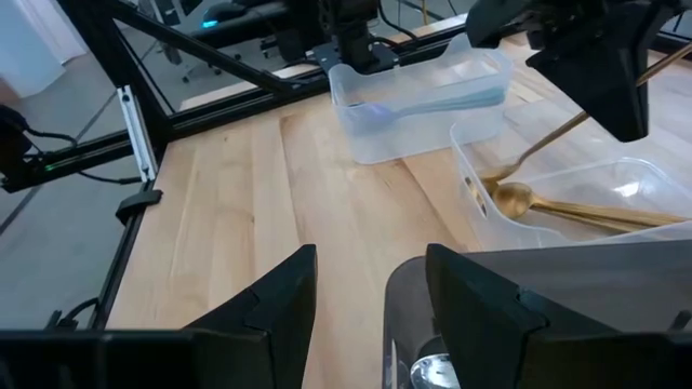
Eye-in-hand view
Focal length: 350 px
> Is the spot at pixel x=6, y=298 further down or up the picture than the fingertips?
down
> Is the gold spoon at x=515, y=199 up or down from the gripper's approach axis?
down
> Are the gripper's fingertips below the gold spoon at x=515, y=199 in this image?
yes
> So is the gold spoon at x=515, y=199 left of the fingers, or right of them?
right
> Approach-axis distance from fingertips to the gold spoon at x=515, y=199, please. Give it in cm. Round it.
19
